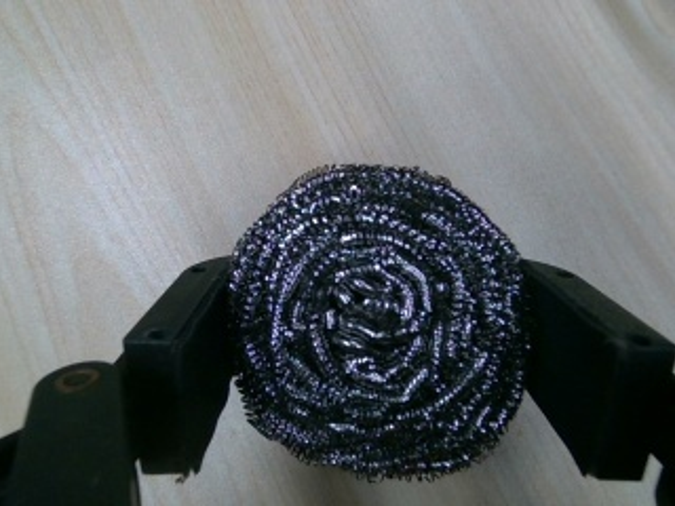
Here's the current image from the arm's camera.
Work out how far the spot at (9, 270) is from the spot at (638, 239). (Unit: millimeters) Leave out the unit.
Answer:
162
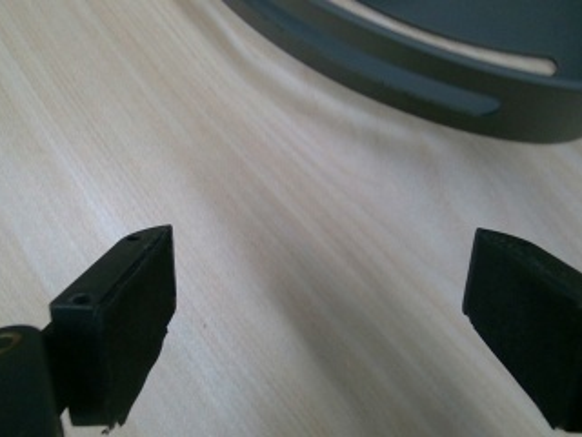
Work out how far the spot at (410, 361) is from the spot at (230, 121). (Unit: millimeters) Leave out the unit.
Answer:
114
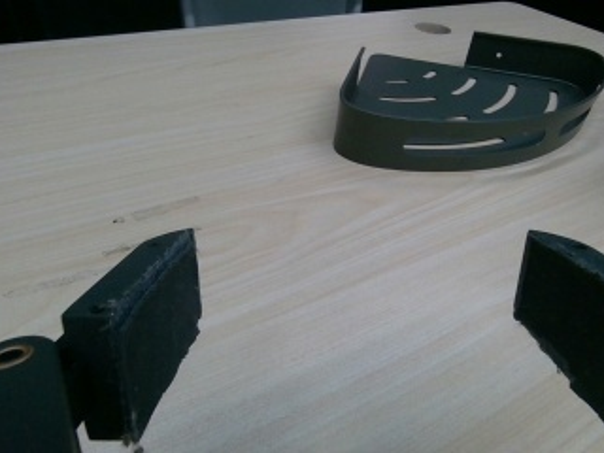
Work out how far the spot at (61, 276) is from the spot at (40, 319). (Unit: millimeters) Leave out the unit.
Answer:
26
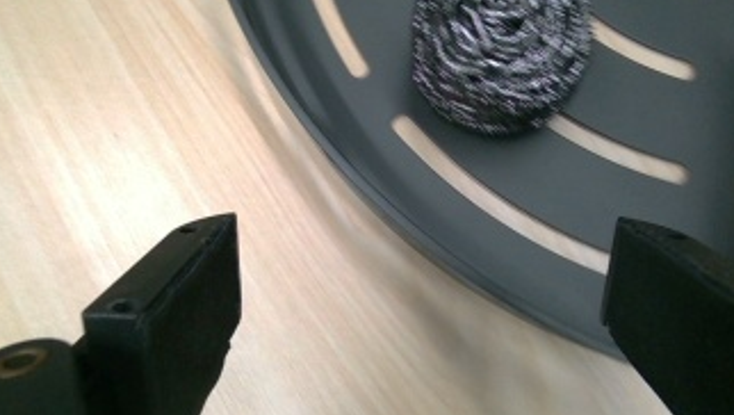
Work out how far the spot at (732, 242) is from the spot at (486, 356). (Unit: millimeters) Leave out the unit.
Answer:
97
